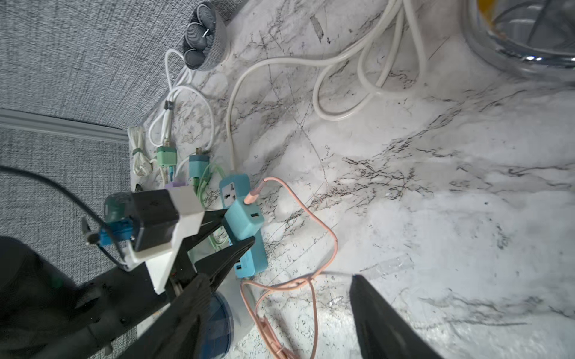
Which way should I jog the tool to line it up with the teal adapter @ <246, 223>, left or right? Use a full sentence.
For alignment with the teal adapter @ <246, 223>, the direction of travel is left.
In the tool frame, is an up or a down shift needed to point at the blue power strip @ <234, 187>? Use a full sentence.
To aim directly at the blue power strip @ <234, 187>, the end effector must shift, in its own frame, down.
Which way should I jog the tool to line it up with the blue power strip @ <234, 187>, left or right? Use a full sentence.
For alignment with the blue power strip @ <234, 187>, the direction of travel is left.
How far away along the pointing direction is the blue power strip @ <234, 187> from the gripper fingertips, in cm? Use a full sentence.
The forward distance from the fingertips along the tool axis to the blue power strip @ <234, 187> is 23 cm.
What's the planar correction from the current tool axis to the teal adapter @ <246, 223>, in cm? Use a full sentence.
In gripper coordinates, pointing the fingers straight at the teal adapter @ <246, 223> calls for a shift of 4 cm left and 7 cm down.
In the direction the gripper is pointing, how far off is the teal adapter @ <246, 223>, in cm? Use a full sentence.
The remaining forward travel before the fingers are even with the teal adapter @ <246, 223> is 13 cm.
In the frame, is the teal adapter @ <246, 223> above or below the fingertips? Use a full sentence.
In the frame, the teal adapter @ <246, 223> is above the fingertips.
